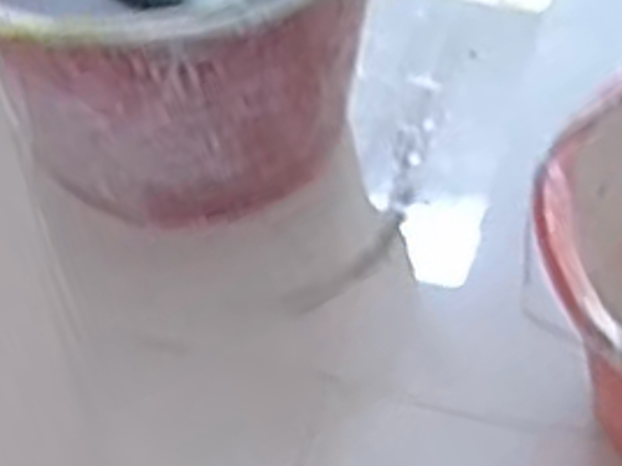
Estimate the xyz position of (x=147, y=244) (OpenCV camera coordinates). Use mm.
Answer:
(-94, 7, 876)

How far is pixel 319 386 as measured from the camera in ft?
2.72

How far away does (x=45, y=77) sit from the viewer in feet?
2.63

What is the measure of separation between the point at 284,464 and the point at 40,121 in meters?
0.23

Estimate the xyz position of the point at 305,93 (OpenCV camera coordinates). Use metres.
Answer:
(-0.003, -0.077, 0.843)

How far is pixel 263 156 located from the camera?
2.845 feet

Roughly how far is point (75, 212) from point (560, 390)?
304 mm

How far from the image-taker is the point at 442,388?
0.84 metres

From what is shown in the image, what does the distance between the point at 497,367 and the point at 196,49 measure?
0.25 meters

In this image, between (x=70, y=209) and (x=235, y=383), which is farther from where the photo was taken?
(x=70, y=209)

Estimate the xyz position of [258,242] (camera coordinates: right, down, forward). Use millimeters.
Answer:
(-30, 6, 879)

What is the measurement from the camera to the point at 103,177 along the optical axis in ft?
2.83

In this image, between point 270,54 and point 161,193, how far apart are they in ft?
0.40

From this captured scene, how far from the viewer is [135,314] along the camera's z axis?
843mm

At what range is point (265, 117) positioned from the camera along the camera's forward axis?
32.98 inches

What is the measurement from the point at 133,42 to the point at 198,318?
0.17 meters

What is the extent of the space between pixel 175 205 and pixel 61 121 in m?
0.09

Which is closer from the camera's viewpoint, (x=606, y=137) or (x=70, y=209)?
(x=606, y=137)

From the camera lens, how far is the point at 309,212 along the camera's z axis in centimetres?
89.3

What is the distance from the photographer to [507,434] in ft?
2.64
